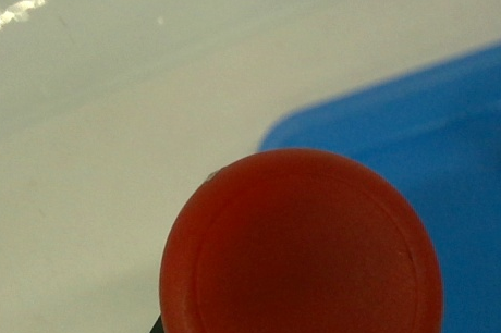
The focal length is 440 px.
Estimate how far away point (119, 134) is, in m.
0.350
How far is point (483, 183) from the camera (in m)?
0.228
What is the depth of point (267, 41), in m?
0.351
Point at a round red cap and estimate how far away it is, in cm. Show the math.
Location: (300, 287)
Opposite edges: (160, 282), (441, 282)
Apparent size = 441 − 160 = 281 px
True size ≈ 3.9 cm
Distance from the camera = focal length × true size ÷ apparent size = 440 × 3.9 ÷ 281 = 6.1 cm
